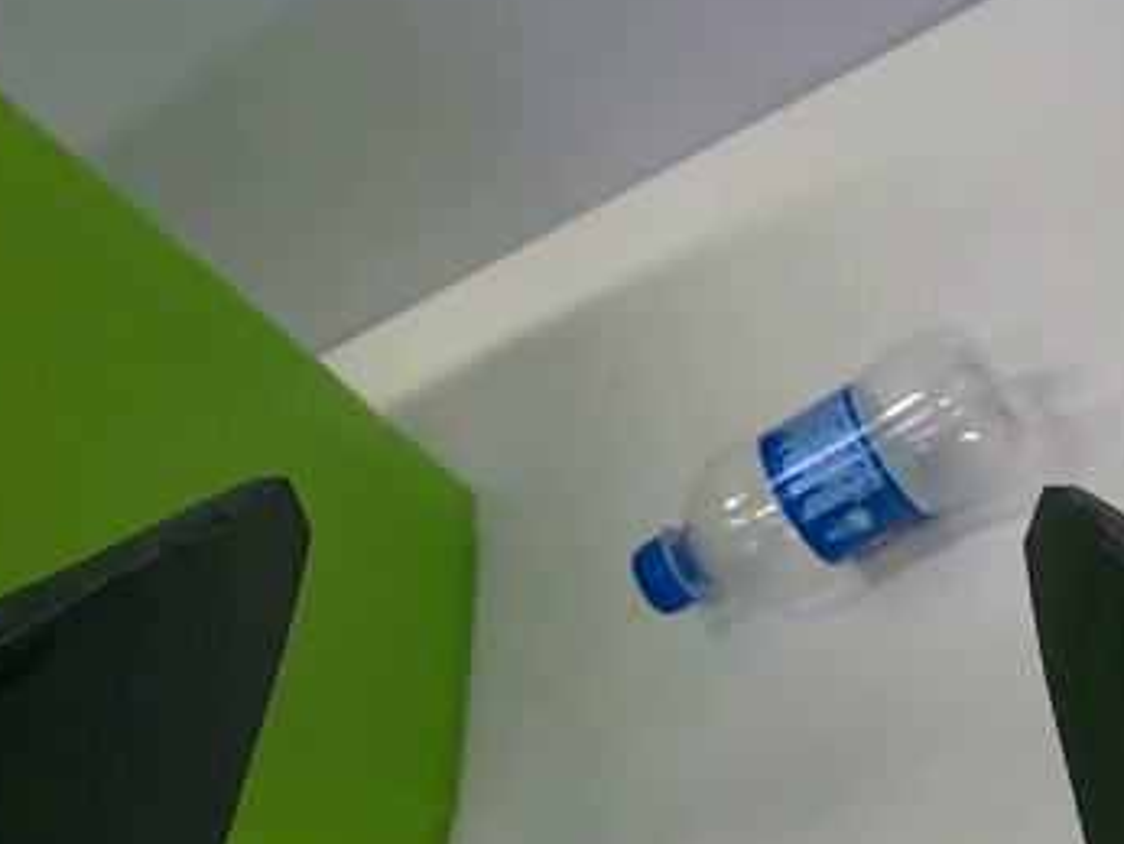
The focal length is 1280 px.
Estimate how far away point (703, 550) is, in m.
0.484
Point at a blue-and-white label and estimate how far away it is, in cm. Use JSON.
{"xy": [826, 475], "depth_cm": 44.7}
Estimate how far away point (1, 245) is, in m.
0.441
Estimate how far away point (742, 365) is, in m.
0.585
